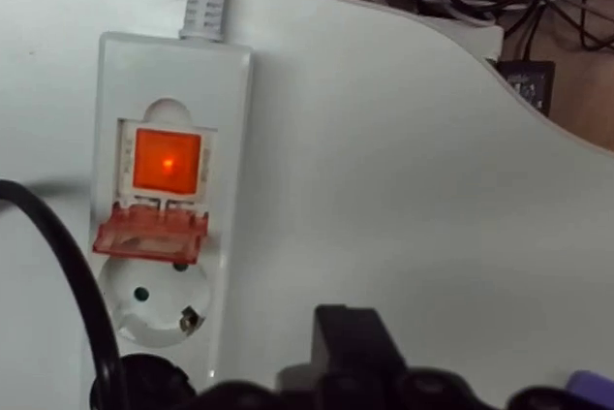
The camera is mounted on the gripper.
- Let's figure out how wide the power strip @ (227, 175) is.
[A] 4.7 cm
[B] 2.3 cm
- [A]
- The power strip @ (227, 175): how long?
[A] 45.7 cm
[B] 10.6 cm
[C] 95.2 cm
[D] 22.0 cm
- [B]
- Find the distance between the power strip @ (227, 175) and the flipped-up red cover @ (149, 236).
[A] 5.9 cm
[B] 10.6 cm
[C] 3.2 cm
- [C]
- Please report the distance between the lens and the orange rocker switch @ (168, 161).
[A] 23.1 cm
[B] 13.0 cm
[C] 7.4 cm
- [A]
